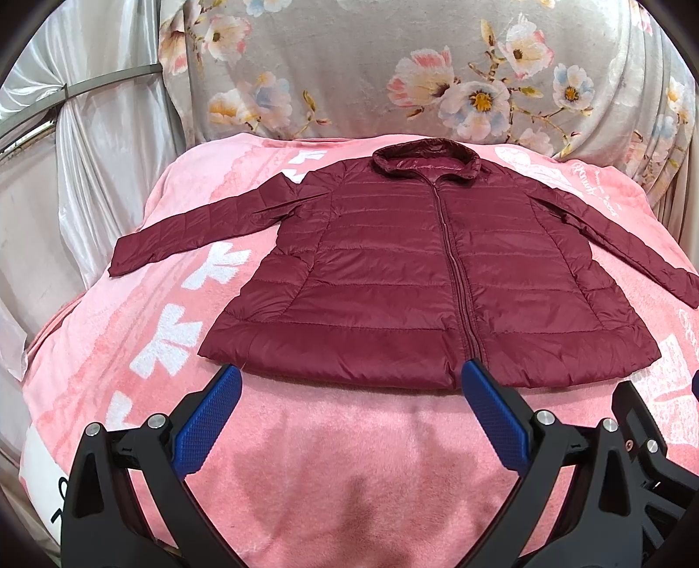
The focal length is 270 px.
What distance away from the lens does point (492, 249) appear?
12.10 inches

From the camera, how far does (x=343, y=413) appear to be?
200mm

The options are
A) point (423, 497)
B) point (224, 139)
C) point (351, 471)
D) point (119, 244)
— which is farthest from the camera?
point (224, 139)

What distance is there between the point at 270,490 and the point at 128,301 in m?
0.379

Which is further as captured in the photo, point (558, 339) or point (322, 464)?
point (558, 339)

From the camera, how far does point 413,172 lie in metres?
0.496

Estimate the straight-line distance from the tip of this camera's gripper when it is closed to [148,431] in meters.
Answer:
0.098

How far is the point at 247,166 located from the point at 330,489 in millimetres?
670

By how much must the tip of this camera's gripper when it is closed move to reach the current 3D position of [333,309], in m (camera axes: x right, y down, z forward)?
(-0.015, -0.010, 0.126)

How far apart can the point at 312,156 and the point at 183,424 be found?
0.700m

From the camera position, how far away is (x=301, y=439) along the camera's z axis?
0.605 ft

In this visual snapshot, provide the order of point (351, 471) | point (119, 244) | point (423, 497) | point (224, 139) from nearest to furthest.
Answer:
point (423, 497) < point (351, 471) < point (119, 244) < point (224, 139)

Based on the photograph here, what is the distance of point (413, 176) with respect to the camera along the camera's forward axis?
1.645ft

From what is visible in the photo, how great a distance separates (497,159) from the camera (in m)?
0.580

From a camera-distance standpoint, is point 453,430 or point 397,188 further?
point 397,188

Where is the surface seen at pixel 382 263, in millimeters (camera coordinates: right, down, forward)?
(37, -23, 304)

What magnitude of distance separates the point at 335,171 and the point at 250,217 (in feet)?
0.688

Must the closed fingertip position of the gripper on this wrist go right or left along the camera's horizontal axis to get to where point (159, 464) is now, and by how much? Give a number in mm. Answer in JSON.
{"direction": "left", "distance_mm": 49}

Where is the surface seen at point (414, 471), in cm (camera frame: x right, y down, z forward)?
(4.8, 13.7, 15.6)

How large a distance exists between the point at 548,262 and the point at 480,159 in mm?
304

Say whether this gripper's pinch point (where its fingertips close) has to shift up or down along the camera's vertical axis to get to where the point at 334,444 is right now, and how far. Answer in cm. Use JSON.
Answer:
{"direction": "down", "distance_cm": 8.9}

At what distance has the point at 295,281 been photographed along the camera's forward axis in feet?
1.005

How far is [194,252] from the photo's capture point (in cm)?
40.7

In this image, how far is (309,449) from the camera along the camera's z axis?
178 mm

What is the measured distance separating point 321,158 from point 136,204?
0.517m

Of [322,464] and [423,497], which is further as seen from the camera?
[322,464]

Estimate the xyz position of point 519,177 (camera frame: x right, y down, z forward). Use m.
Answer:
(0.370, -0.231, 0.466)
